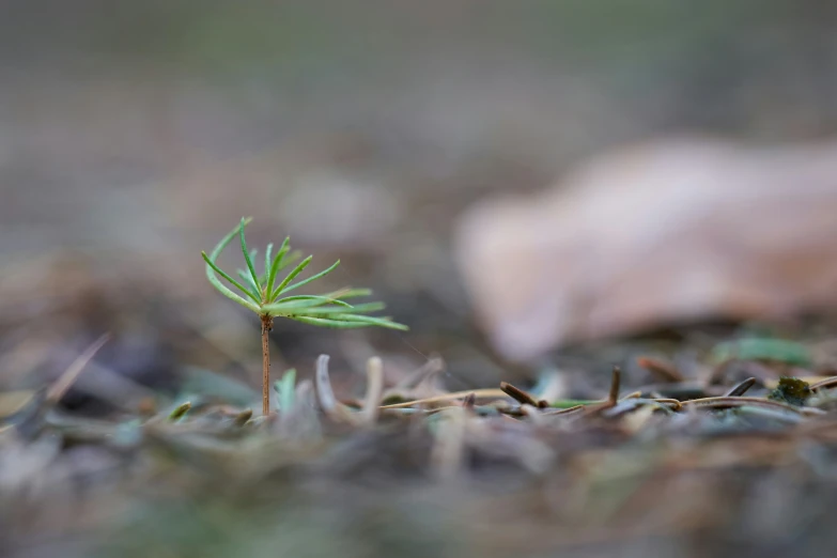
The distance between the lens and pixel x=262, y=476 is 18.2 centimetres.
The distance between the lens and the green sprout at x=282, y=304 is 21.2 centimetres.
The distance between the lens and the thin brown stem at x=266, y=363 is 21.4 centimetres.
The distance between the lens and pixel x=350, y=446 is 18.8 centimetres.
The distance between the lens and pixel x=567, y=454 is 18.5 centimetres.
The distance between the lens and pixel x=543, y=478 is 18.1 centimetres.
